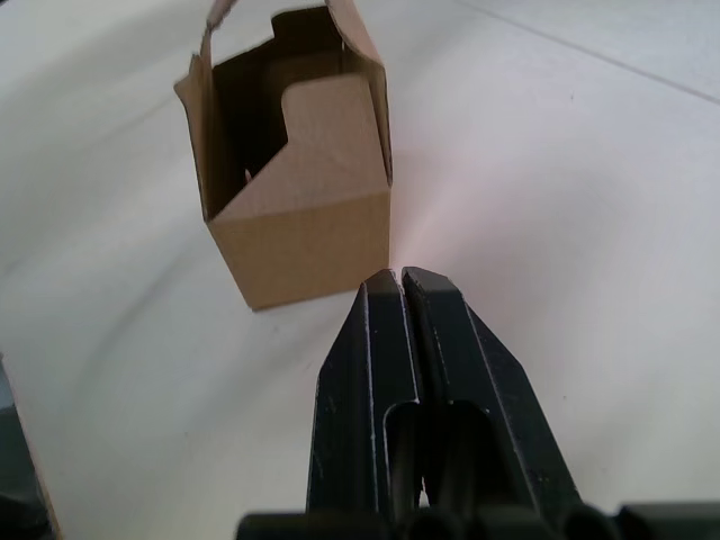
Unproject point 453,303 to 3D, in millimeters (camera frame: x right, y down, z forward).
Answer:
(15, 6, 74)

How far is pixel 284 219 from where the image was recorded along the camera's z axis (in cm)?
14.8

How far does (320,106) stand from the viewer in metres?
0.147

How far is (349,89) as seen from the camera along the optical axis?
149mm

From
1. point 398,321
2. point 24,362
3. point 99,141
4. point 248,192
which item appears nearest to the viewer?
point 398,321

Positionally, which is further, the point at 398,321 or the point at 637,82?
the point at 637,82

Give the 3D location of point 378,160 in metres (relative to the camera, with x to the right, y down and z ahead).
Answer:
(0.006, -0.036, 0.146)

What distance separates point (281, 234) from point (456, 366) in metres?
0.102

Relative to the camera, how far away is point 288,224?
15.0 cm

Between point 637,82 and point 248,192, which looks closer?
point 248,192

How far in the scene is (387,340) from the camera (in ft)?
0.225

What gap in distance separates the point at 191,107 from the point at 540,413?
5.06 inches

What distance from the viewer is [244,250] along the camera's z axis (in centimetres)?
15.6

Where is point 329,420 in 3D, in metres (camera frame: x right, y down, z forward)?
(-0.004, 0.020, 0.060)

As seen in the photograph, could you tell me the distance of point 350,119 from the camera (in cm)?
14.7

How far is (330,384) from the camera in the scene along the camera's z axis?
0.212 feet

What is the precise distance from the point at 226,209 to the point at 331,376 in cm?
9.5

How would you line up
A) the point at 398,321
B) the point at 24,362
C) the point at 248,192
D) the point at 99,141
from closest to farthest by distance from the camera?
the point at 398,321 < the point at 248,192 < the point at 24,362 < the point at 99,141

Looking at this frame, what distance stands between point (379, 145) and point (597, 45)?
0.731ft

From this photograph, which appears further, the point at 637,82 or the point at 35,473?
the point at 637,82

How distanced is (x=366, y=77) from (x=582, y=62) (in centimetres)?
19.4

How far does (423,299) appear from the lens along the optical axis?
0.247 ft
